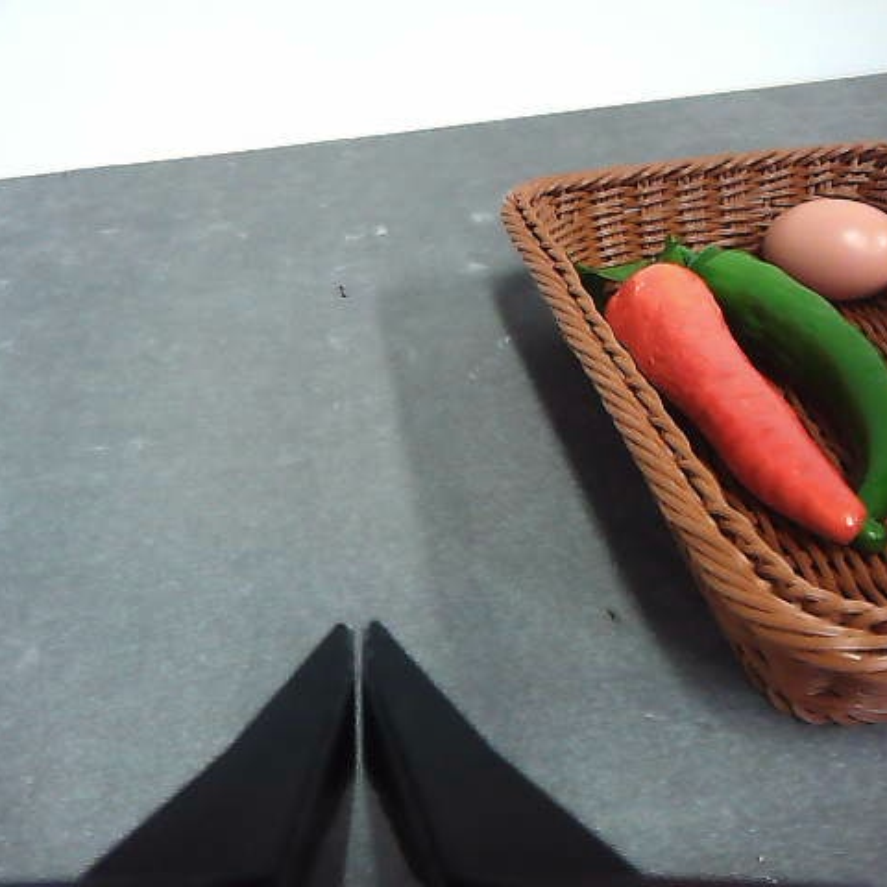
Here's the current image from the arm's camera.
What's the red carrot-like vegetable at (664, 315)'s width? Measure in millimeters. 29mm.
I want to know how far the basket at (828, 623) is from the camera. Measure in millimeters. 180mm.
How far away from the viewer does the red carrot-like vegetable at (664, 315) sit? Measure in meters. 0.322m.
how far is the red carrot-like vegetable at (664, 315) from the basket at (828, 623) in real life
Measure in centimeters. 16.8cm.
